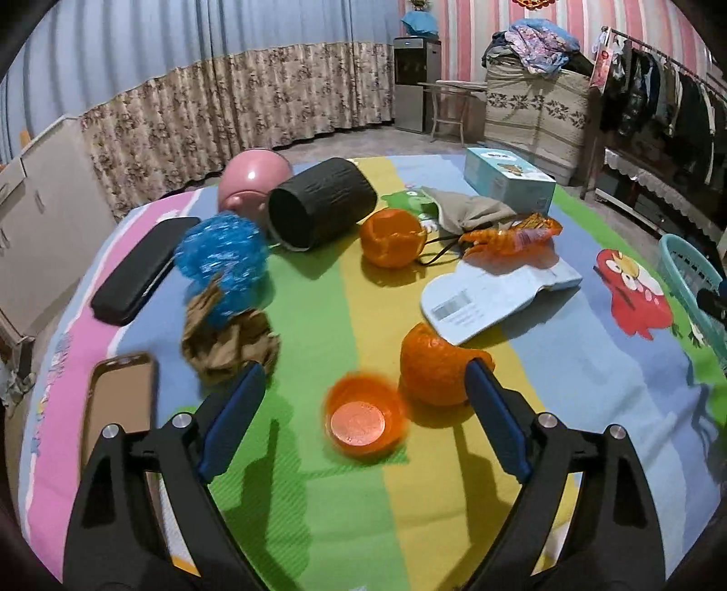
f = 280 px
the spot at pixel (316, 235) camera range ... 20 cm.
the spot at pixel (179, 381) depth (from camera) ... 14 cm.
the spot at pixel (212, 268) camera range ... 16 cm.
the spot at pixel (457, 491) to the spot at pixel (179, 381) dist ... 17 cm.
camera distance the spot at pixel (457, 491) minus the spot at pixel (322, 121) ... -214 cm.
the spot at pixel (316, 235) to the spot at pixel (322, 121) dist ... 255 cm.
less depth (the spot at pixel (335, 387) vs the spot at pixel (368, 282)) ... The spot at pixel (335, 387).
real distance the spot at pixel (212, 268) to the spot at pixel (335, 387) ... 10 cm.
